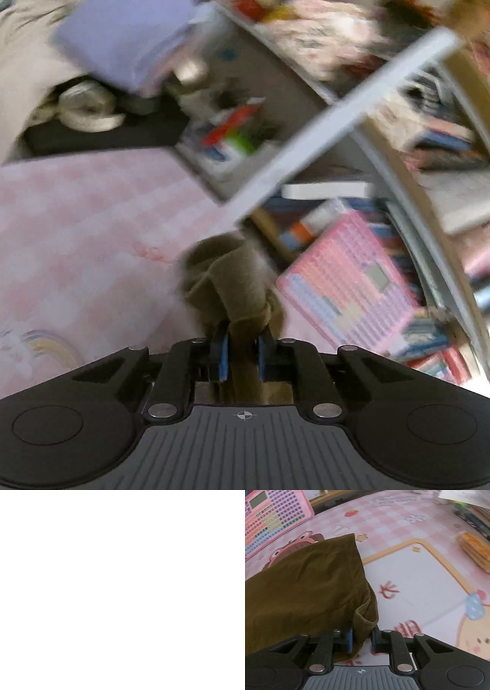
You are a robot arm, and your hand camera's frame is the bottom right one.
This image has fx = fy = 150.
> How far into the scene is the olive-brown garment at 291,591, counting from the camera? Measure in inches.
8.3in
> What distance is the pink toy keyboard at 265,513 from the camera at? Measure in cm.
36.4cm
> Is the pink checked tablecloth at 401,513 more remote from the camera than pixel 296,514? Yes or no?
no
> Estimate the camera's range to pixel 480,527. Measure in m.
0.223m
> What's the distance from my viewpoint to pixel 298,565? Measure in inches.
9.2in
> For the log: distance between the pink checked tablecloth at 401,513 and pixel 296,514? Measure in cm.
32.6cm
